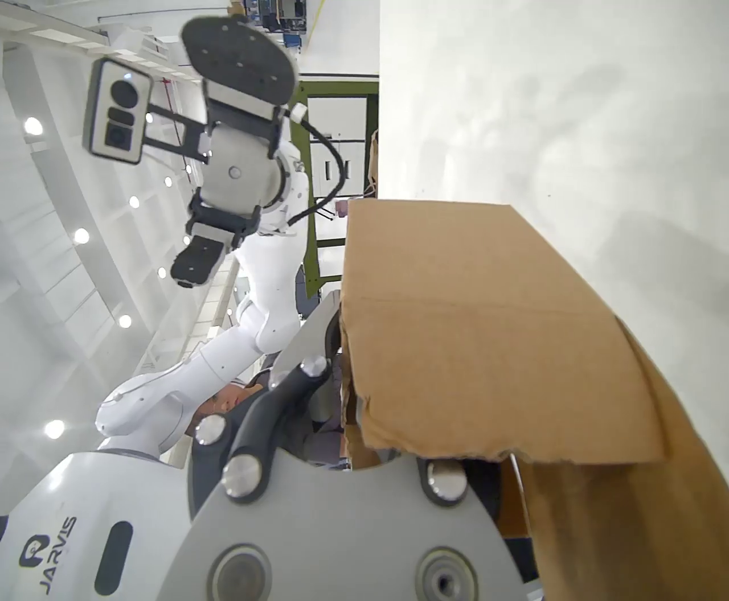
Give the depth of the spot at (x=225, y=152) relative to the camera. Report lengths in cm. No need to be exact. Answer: Approx. 18 centimeters
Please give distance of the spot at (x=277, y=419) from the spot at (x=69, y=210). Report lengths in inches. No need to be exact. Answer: Approx. 225 inches
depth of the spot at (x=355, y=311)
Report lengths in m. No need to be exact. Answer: Approx. 0.07 meters
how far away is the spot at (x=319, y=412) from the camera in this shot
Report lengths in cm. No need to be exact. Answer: Approx. 8 centimeters
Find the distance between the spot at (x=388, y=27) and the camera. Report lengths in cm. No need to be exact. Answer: Approx. 42 centimeters
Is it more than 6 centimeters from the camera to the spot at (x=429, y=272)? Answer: Yes
